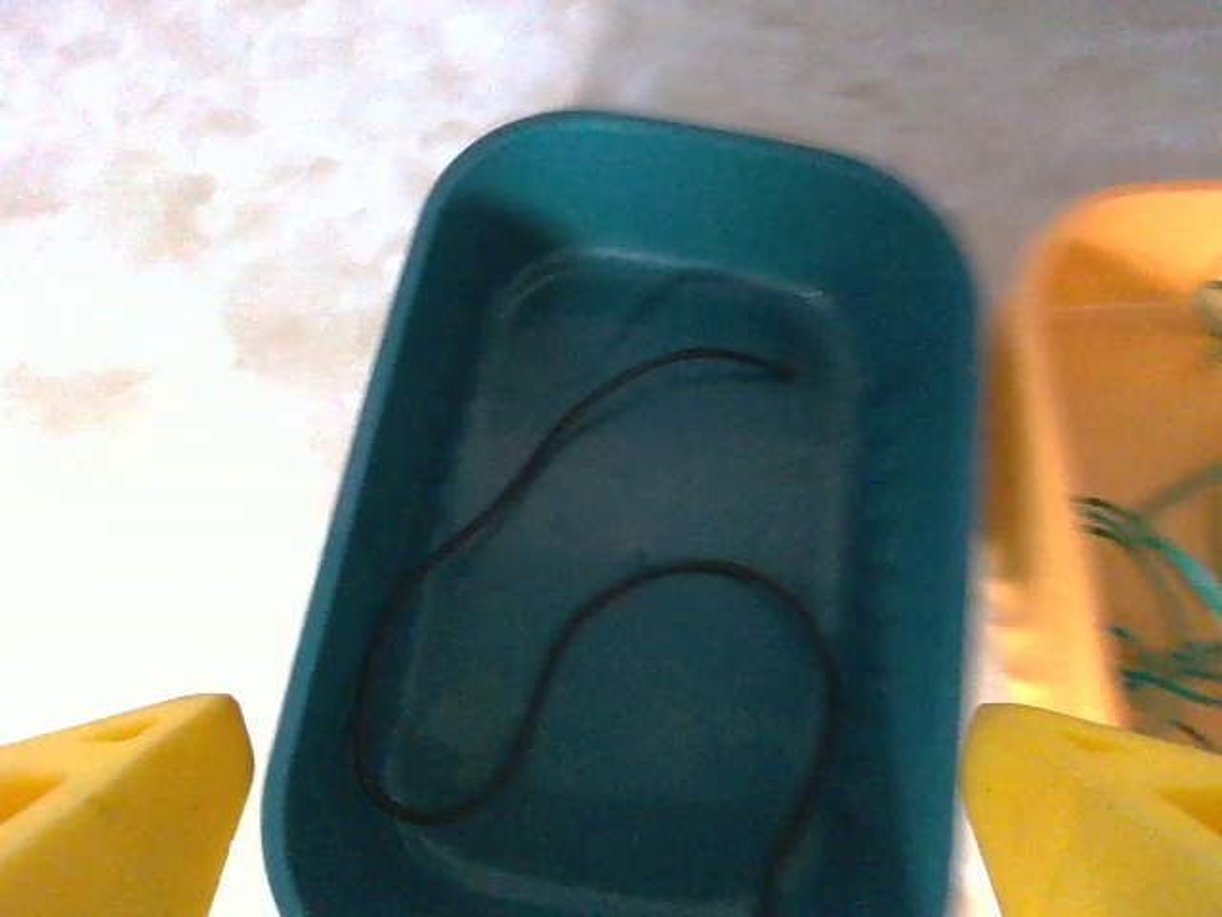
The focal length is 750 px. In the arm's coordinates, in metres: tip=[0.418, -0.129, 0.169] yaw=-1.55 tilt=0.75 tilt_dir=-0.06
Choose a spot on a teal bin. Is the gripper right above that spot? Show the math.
Teal bin: pixel (631, 654)
Going straight down, the gripper lands at: (567, 709)
Error right in the picture ≈ 0.020 m
Error up in the picture ≈ 0.018 m
Picture right, in the arm's axes = (cos(yaw), sin(yaw)) = (cos(-1.55), sin(-1.55)) = (0.021, -1.000)
Picture up, in the arm's axes = (-sin(yaw), cos(yaw)) = (1.000, 0.021)
Move = error right * picture right + error up * picture up = 0.020 * (0.021, -1.000) + 0.018 * (1.000, 0.021) = (0.018, -0.020) m
Goal = tip + move = (0.418, -0.129) + (0.018, -0.020) = (0.436, -0.149) m
Length of the move = sqrt(0.018^2 + (-0.020)^2) = 0.027 m
Lined up (within 0.02 m)? 0.027 >= 0.02, so no
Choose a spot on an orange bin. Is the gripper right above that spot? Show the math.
Orange bin: pixel (1104, 386)
Going straight down, the gripper lands at: (567, 709)
Error right in the picture ≈ 0.194 m
Error up in the picture ≈ 0.115 m
Picture right, in the arm's axes = (cos(yaw), sin(yaw)) = (cos(-1.55), sin(-1.55)) = (0.021, -1.000)
Picture up, in the arm's axes = (-sin(yaw), cos(yaw)) = (1.000, 0.021)
Move = error right * picture right + error up * picture up = 0.194 * (0.021, -1.000) + 0.115 * (1.000, 0.021) = (0.119, -0.192) m
Goal = tip + move = (0.418, -0.129) + (0.119, -0.192) = (0.537, -0.321) m
Length of the move = sqrt(0.119^2 + (-0.192)^2) = 0.226 m
Lined up (within 0.02 m)? 0.226 >= 0.02, so no
